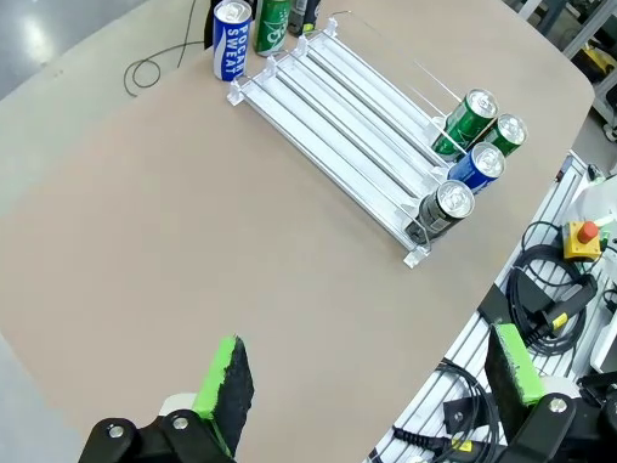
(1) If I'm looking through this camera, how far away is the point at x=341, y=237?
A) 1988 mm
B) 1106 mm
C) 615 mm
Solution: C)
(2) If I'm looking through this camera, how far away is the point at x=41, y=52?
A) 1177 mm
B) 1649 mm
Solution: B)
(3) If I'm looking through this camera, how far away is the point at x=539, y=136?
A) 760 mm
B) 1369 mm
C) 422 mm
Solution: A)
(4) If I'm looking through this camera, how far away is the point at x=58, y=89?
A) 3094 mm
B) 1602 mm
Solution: B)
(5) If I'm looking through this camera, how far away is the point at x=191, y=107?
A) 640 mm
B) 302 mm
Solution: A)
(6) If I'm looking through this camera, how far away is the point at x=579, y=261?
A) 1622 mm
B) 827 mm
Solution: B)
